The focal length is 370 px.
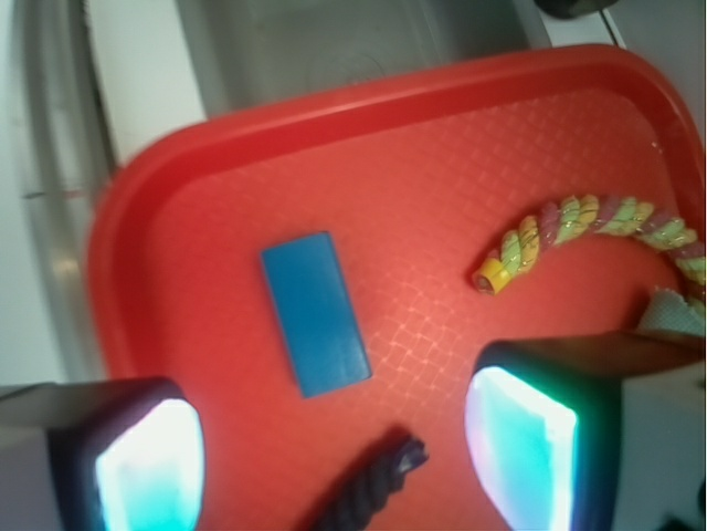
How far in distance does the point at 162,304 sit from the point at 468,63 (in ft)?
0.56

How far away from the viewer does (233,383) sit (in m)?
0.15

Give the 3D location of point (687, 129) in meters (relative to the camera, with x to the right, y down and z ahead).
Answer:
(0.183, -0.073, 0.167)

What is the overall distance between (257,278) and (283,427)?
6.4 centimetres

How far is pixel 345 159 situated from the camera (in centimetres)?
16.3

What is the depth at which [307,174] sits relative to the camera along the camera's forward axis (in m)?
0.16

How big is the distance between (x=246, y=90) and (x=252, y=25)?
0.03 metres

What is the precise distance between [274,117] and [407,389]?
0.13 m

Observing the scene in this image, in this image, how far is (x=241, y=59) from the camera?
0.17 metres

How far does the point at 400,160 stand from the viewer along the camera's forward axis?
0.16 meters

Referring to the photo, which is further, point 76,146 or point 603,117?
point 603,117

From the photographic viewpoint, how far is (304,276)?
0.464ft

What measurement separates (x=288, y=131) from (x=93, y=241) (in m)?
0.09

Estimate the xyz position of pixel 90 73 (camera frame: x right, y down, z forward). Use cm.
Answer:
(-11.5, -9.2, 15.9)

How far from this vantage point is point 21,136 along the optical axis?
0.483 ft

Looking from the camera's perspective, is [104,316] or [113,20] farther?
[113,20]

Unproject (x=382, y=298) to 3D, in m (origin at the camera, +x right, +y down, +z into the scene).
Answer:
(0.020, 0.012, 0.159)

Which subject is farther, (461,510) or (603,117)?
(603,117)

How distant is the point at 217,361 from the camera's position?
152 millimetres

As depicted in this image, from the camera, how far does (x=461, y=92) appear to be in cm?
16.0

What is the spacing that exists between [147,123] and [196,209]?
4.8cm
